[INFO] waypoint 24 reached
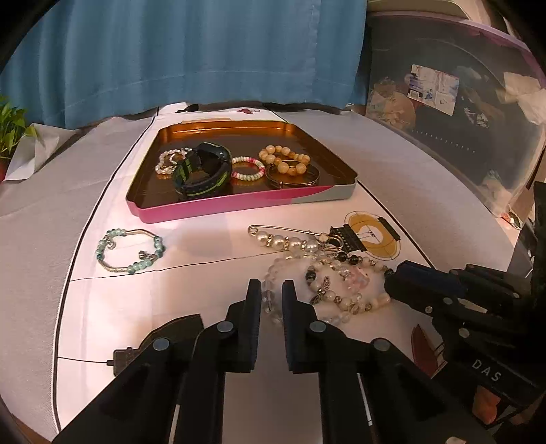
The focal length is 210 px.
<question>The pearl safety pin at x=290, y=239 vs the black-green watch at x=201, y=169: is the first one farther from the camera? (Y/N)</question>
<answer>N.</answer>
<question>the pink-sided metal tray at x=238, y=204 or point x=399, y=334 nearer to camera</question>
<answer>Point x=399, y=334.</answer>
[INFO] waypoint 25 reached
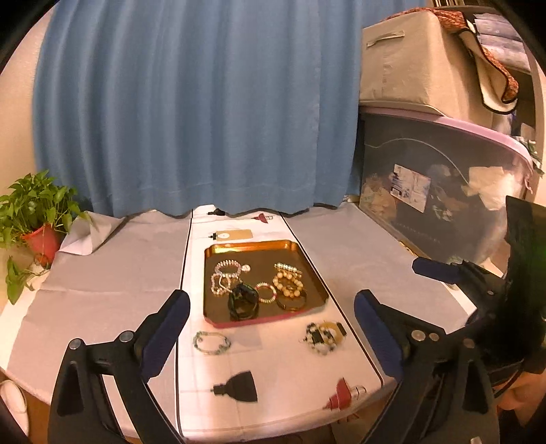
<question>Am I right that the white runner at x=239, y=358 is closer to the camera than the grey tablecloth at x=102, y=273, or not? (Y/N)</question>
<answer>Y.</answer>
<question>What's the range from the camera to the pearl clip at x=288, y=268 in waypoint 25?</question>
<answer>19.6 inches.</answer>
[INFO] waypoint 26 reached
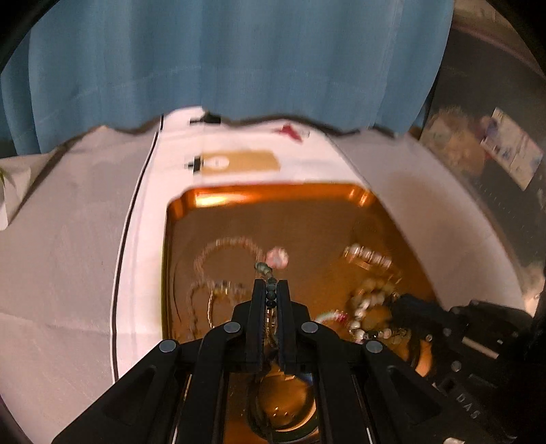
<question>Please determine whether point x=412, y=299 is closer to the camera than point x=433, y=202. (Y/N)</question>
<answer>Y.</answer>
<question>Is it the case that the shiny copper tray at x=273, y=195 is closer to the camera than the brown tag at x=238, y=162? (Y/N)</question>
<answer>Y.</answer>
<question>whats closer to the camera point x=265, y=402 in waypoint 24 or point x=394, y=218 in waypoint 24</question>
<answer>Point x=265, y=402 in waypoint 24.</answer>
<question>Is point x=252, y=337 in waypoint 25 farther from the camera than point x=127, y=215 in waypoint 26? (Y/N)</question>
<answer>Y.</answer>
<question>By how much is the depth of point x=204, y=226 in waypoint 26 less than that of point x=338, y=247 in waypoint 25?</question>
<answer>15.4 inches.</answer>
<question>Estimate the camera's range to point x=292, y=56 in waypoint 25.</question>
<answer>18.3 inches.</answer>
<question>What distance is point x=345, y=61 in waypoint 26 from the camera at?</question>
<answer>9.8 inches.</answer>
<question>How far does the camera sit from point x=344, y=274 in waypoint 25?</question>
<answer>19.4 inches.</answer>
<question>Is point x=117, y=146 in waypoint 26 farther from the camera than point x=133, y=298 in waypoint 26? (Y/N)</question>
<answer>Y.</answer>
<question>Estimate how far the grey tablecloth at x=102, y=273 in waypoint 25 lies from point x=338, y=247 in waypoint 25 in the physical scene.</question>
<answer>26.6 inches.</answer>
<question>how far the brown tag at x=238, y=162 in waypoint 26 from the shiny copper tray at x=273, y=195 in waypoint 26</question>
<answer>3.3 inches.</answer>
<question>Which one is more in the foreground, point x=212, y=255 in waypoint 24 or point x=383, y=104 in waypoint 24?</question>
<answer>Point x=212, y=255 in waypoint 24.</answer>
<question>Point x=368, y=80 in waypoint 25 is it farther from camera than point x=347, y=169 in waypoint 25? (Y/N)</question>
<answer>N.</answer>
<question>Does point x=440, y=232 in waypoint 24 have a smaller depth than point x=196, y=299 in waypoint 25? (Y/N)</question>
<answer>Y.</answer>
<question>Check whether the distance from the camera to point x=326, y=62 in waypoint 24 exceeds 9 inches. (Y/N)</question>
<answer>Y.</answer>
